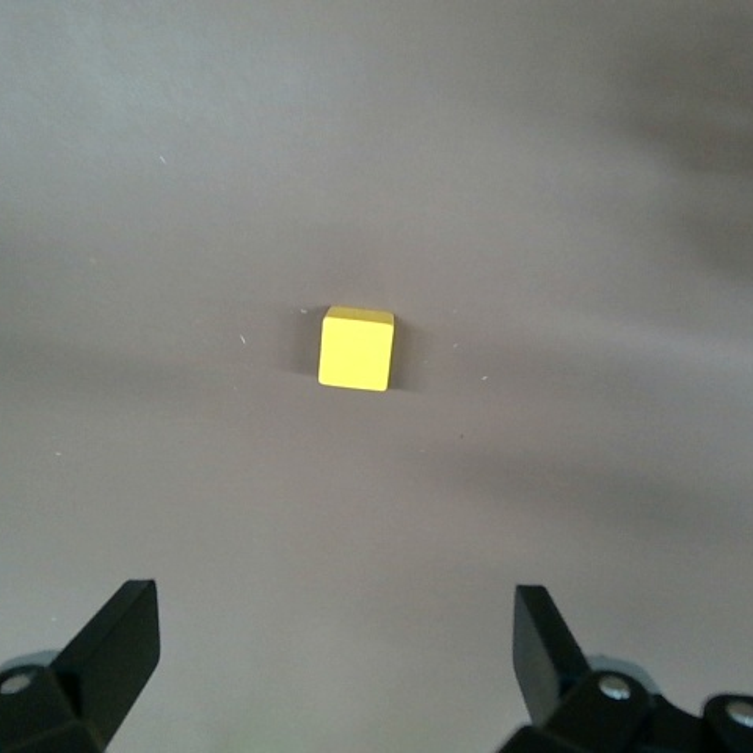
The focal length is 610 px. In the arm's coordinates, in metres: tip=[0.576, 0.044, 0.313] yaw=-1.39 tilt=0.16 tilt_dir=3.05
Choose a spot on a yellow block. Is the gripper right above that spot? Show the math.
Yellow block: at (355, 360)
Spot straight below the gripper: (378, 361)
Offset right in the image ≈ -0.016 m
Offset up in the image ≈ 0.001 m
Image right, in the arm's axes = (cos(yaw), sin(yaw)) = (cos(-1.39), sin(-1.39)) = (0.180, -0.984)
Image up, in the arm's axes = (-sin(yaw), cos(yaw)) = (0.984, 0.180)
Move = offset right * image right + offset up * image up = -0.016 * (0.180, -0.984) + 0.001 * (0.984, 0.180) = (-0.002, 0.016) m
Target = tip + move = (0.576, 0.044) + (-0.002, 0.016) = (0.574, 0.060) m
Distance to move = sqrt((-0.002)^2 + 0.016^2) = 0.016 m
Lined up (within 0.02 m)? 0.016 < 0.02, so yes
